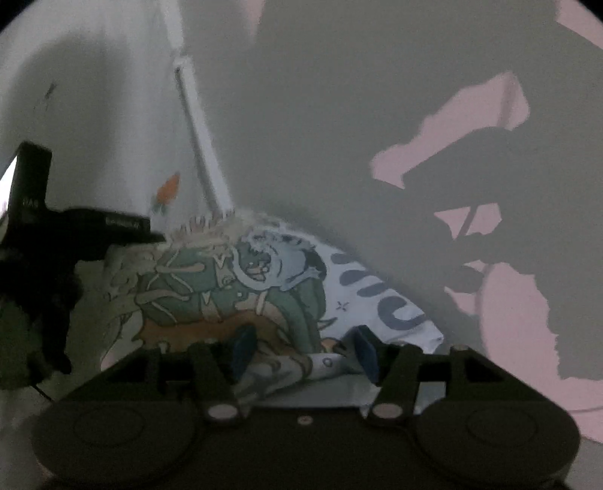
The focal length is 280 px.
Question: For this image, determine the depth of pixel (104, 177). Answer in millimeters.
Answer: 275

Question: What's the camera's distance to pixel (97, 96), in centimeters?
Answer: 23.3

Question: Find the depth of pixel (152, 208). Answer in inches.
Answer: 12.9

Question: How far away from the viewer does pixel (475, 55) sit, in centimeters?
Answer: 10.0

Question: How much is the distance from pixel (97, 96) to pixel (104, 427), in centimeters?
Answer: 38.6

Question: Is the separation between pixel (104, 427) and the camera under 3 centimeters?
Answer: No.

